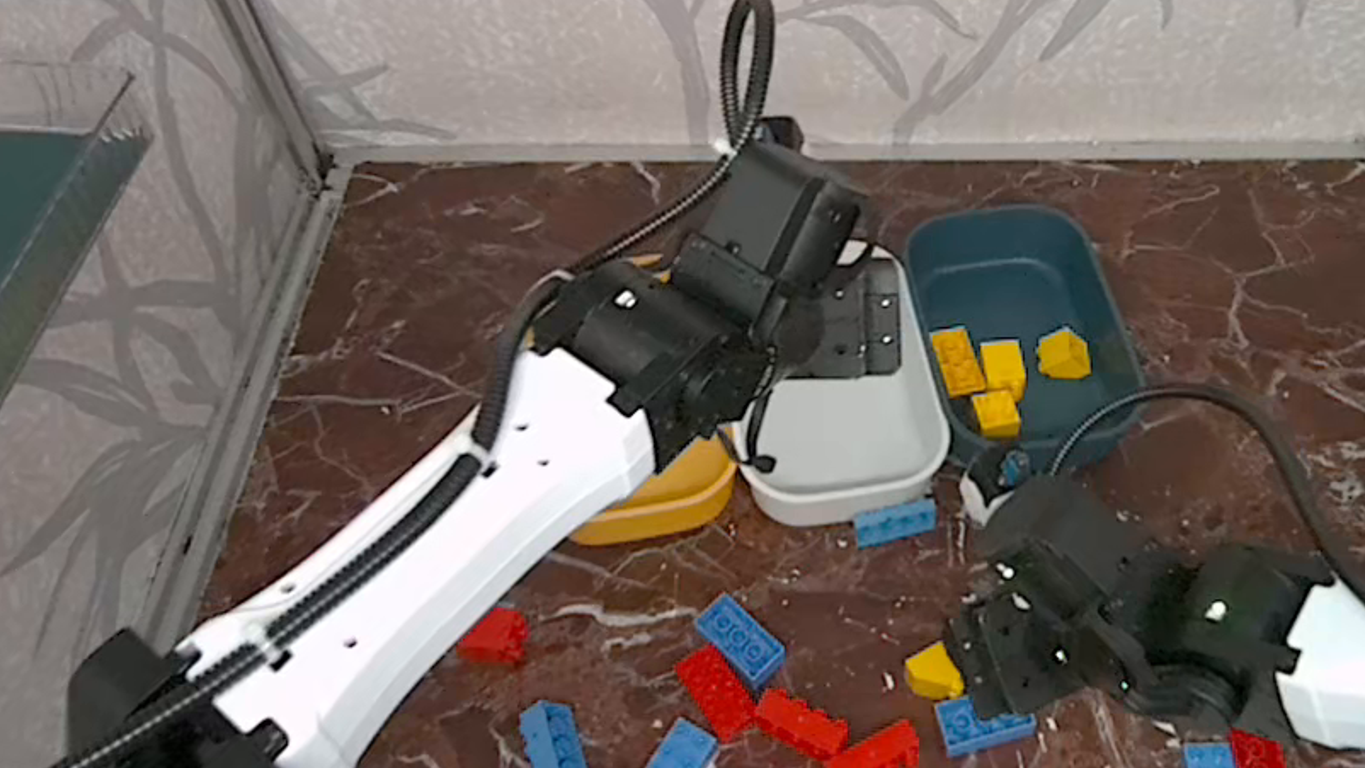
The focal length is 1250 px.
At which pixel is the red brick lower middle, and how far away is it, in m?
(872, 765), 0.839 m
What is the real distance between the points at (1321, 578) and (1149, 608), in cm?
8.7
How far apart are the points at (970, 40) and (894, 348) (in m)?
0.541
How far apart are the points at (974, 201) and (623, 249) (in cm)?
64.8
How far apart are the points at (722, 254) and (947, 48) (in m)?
0.654
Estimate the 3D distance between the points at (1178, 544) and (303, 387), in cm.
73.2
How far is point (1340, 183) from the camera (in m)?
1.215
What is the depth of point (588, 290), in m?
0.545
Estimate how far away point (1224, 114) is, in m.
1.252
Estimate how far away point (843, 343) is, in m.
0.697
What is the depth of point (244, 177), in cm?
117.2
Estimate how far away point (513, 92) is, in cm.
121.6
